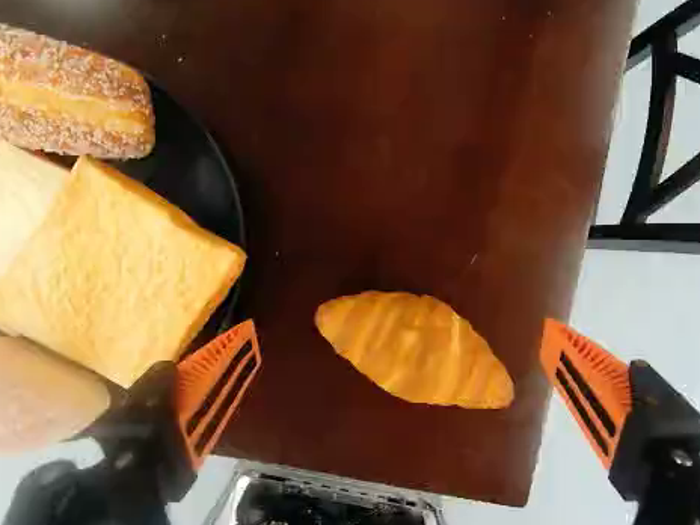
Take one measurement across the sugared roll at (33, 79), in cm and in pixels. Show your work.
Actual size ≈ 6.2 cm
Edge pixels: (13, 146), (47, 36)
Size in the image = sqrt((47 - 13)^2 + (146 - 36)^2) = 115 px
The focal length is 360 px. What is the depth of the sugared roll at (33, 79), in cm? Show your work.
Depth = focal length * actual size / size in the image = 360 * 6.2 / 115 = 19.4 cm
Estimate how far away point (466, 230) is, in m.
0.265
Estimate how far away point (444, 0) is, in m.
0.263
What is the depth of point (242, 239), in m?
0.232
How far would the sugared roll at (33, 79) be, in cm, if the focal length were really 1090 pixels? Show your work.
Depth = focal length * actual size / size in the image = 1090 * 6.2 / 115 = 58.8 cm
